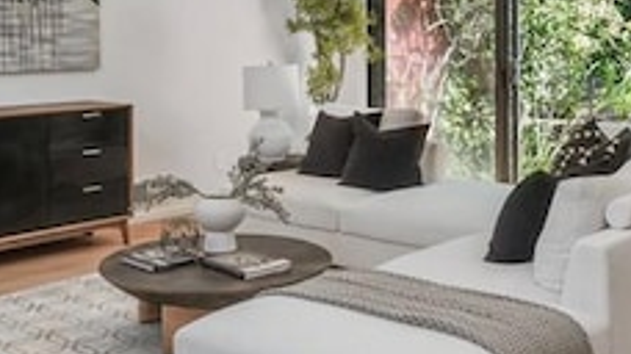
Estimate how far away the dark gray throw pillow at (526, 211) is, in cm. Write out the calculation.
Edge pixels: (538, 170), (505, 264)
Actual size: about 37.6 cm
Size in pixels = sqrt((538 - 505)^2 + (264 - 170)^2) = 100 px
Focal length: about 920 px
Distance from the camera = focal length * actual size / size in pixels = 920 * 37.6 / 100 = 345.9 cm
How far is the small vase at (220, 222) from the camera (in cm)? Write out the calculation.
Edge pixels: (220, 196), (220, 254)
Actual size: about 24.0 cm
Size in pixels = 254 - 196 = 58 px
Distance from the camera = focal length * actual size / size in pixels = 920 * 24.0 / 58 = 380.7 cm
